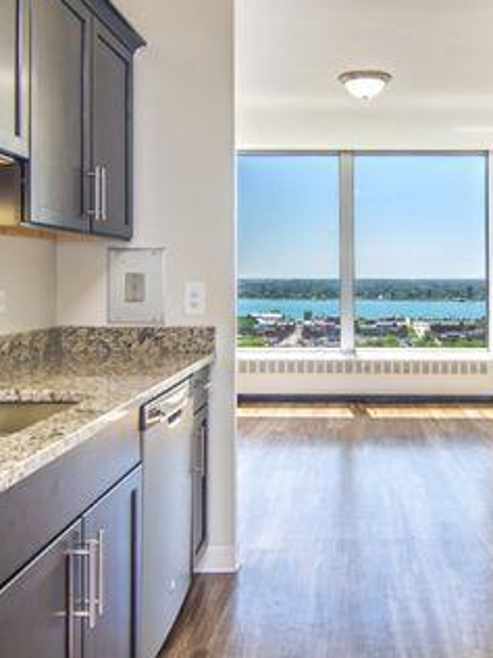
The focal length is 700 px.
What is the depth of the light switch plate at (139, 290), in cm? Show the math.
Opposite edges: (135, 247), (135, 325)
Actual size ≈ 34.2 cm
Apparent size = 325 - 247 = 78 px
Distance from the camera = focal length × actual size / apparent size = 700 × 34.2 / 78 = 306.9 cm
